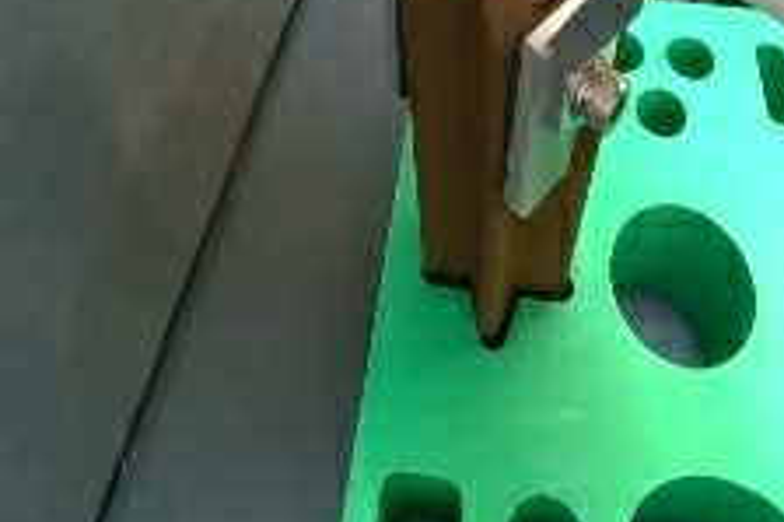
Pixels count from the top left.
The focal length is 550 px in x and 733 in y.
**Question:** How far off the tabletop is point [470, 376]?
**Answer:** It's 4.9 cm up.

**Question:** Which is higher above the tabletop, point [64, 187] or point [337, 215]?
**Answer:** It's point [64, 187].

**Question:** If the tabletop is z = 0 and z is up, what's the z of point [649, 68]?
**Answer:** Its height is 4.9 cm.

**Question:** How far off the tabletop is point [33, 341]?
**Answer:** Its height is 4.0 cm.

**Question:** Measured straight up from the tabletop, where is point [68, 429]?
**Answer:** It's 2.2 cm up.

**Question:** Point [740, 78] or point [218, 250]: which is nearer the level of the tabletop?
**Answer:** It's point [218, 250].

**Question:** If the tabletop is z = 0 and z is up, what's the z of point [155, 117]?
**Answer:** It's 3.5 cm up.

